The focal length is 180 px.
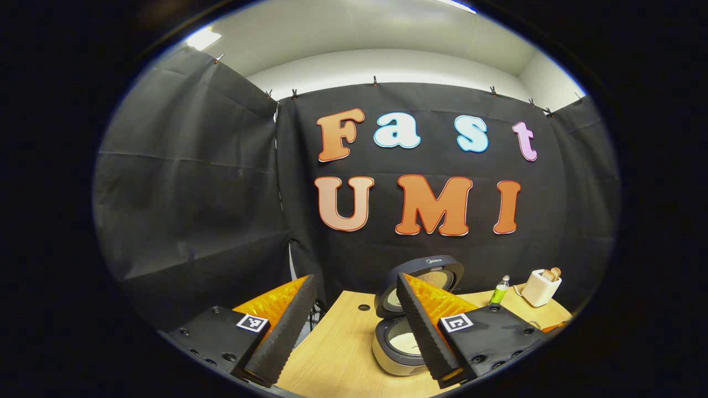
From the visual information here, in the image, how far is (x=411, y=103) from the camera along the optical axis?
0.827 metres

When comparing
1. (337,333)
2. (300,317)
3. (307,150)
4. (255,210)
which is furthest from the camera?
(307,150)

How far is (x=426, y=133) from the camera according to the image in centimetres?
80.5

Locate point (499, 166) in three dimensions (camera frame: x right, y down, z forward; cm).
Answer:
(75.4, -20.7, 68.3)

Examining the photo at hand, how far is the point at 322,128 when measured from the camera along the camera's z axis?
971 millimetres

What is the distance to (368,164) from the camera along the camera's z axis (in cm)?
89.0

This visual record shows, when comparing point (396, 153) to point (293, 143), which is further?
point (293, 143)

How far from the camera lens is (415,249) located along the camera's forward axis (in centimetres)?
81.4

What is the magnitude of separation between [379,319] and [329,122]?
1211 millimetres

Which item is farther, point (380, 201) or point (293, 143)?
point (293, 143)

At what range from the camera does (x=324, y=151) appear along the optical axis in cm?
96.6

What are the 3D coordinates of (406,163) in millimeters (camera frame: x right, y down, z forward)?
(251, -208, 834)

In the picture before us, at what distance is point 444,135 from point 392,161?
33.2 centimetres

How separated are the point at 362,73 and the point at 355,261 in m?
1.395

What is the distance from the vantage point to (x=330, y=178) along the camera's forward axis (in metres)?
0.956

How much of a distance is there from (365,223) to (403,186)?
288 mm

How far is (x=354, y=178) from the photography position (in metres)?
0.910
